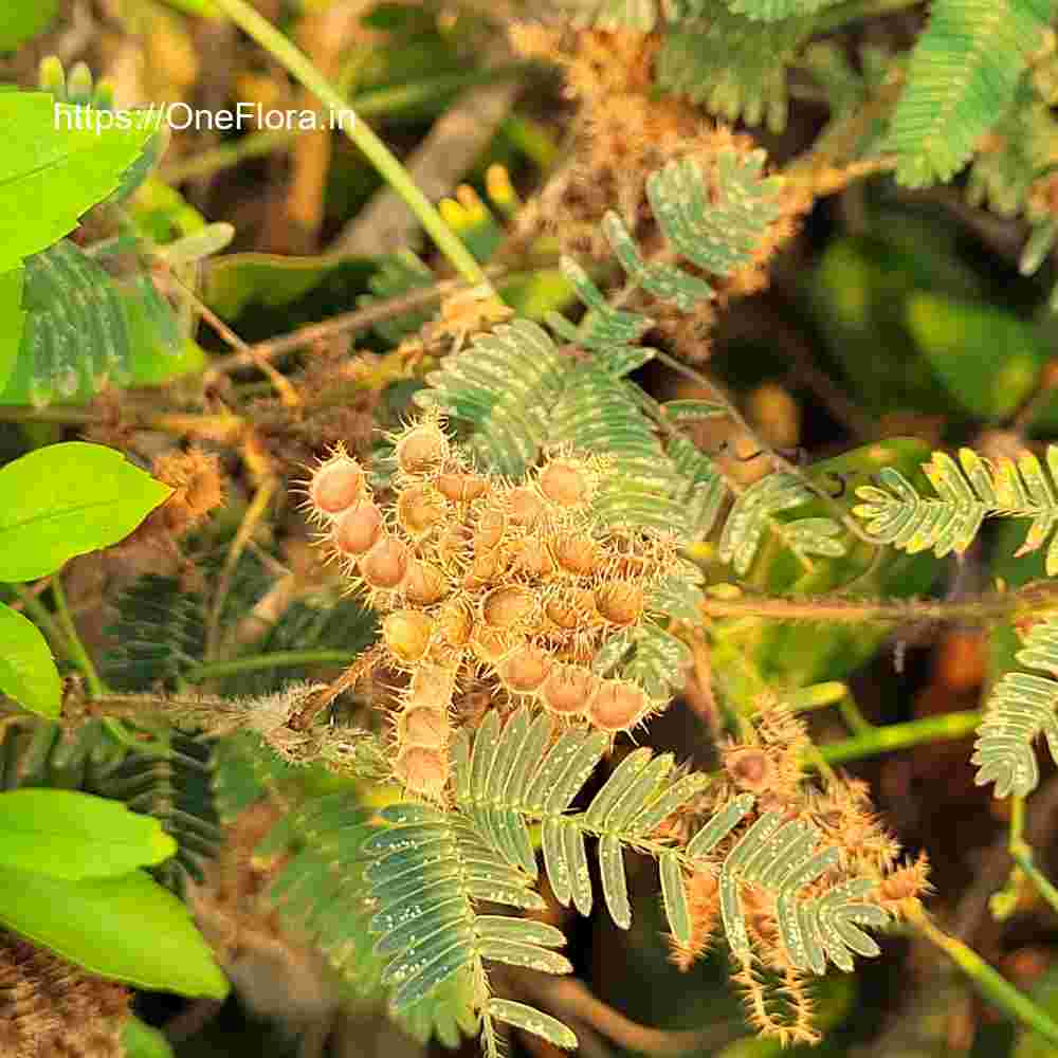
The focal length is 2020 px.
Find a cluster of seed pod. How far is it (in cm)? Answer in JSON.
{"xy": [489, 586], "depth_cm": 16.0}
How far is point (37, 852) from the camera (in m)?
0.173
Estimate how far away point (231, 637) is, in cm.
20.6
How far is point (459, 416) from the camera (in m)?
0.181
